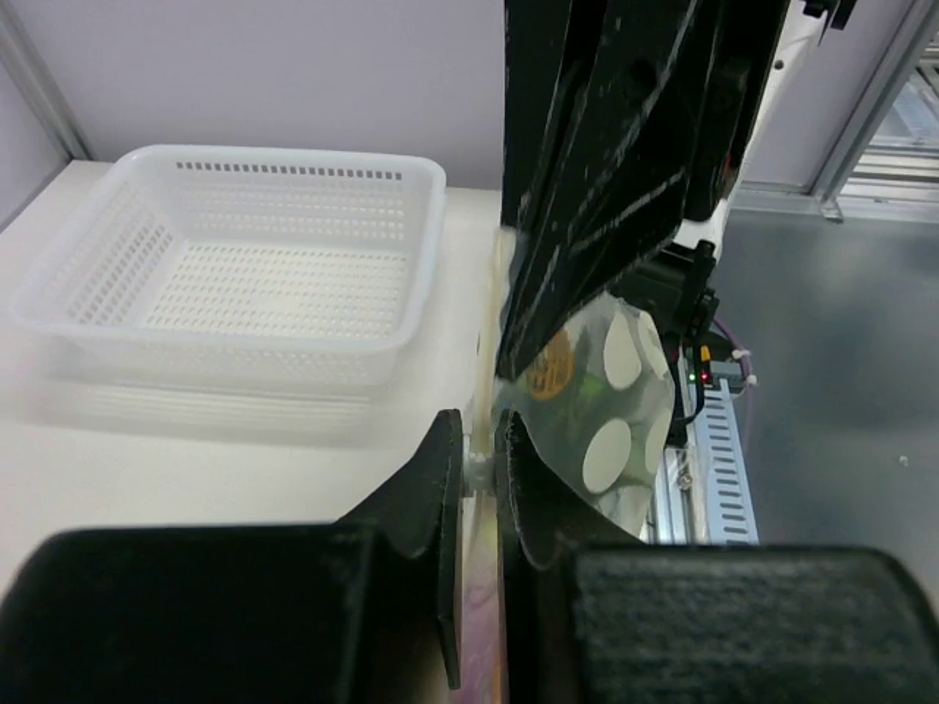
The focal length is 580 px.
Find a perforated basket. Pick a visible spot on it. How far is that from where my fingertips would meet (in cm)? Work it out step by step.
Where the fingertips would meet: at (480, 426), depth ≈ 14.9 cm
Perforated basket: at (210, 263), depth ≈ 64.7 cm
Forward = object depth - fingertip depth = 64.7 - 14.9 = 49.8 cm
Right of the fingertips ≈ -30.4 cm
Down from the fingertips ≈ -12.1 cm
Straight-line distance = √(forward² + right² + down²) = √(49.8² + (-30.4)² + (-12.1)²) = 59.6 cm
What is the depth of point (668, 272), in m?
0.438
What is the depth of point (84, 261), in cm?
53.8
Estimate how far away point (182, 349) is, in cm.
47.2
